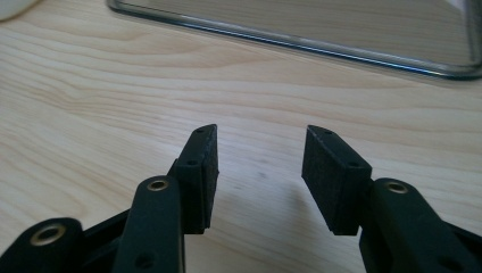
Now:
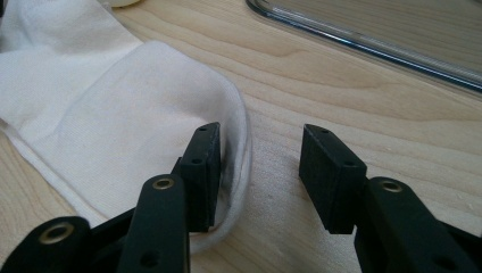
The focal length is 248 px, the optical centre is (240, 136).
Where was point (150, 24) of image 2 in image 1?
[26, 30]
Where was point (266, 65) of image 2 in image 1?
[115, 47]
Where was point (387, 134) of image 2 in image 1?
[191, 78]
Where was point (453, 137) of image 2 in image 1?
[236, 72]
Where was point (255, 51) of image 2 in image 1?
[108, 39]
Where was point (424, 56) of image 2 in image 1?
[231, 23]
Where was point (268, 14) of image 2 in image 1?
[123, 11]
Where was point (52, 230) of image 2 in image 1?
on the gripper
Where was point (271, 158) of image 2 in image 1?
[105, 107]
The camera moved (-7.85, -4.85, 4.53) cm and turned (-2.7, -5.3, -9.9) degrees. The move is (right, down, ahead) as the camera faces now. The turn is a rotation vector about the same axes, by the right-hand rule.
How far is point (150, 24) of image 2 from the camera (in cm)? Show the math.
In image 1: (26, 30)
Lens distortion: small
Corrected for the turn = (26, 30) rotated by (2.7, 5.3, 9.9) degrees = (79, -8)
Disparity in x = 79 - 150 = -71 px
Pixels from centre = 79 - 240 = -161 px
Depth = (focal length * move right - pixels from centre * move ahead) / disparity = (248 * (-7.85) - (-161) * 4.53) / (-71) = (-1946.8 - (-729.33)) / (-71) = -1217.47 / (-71) = 17.1 cm
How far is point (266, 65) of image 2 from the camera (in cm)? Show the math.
In image 1: (115, 47)
Lens distortion: small
Corrected for the turn = (115, 47) rotated by (2.7, 5.3, 9.9) degrees = (158, 19)
Disparity in x = 158 - 266 = -108 px
Pixels from centre = 158 - 240 = -82 px
Depth = (focal length * move right - pixels from centre * move ahead) / disparity = (248 * (-7.85) - (-82) * 4.53) / (-108) = (-1946.8 - (-371.46)) / (-108) = -1575.34 / (-108) = 14.6 cm
